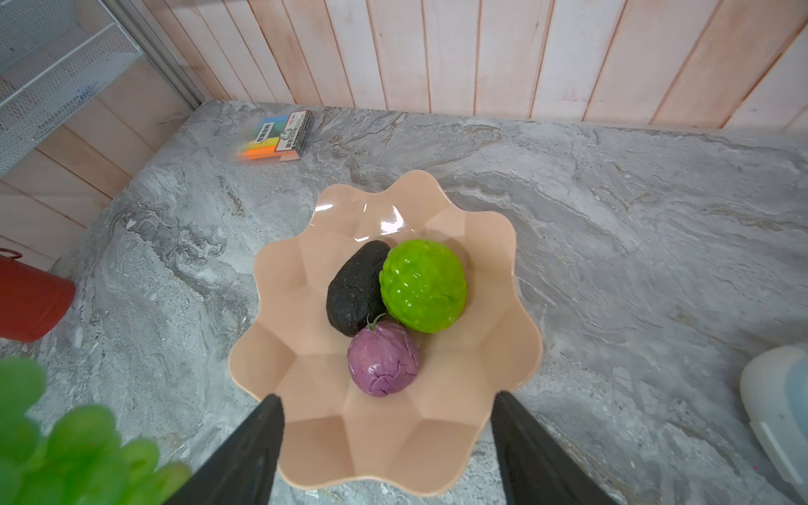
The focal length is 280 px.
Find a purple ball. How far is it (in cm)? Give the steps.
Pixel: (383, 351)
Endpoints: (349, 369), (416, 347)
Size in pixels = sqrt((416 - 349)**2 + (369 - 347)**2) = 71 px
Real size ~ 5.6 cm
Depth = focal length * real size / size in pixels = 280 * 5.6 / 71 = 22.1 cm
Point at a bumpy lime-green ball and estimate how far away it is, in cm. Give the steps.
Pixel: (422, 277)
Endpoints: (382, 297), (464, 274)
Size in pixels = sqrt((464 - 382)**2 + (297 - 274)**2) = 85 px
Real size ~ 7.0 cm
Depth = focal length * real size / size in pixels = 280 * 7.0 / 85 = 23.1 cm
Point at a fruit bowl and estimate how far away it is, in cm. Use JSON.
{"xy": [402, 439], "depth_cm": 20.6}
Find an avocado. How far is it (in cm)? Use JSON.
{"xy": [354, 304], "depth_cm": 25.0}
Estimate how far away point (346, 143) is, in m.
0.446
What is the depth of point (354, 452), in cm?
20.3
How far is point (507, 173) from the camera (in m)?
0.343
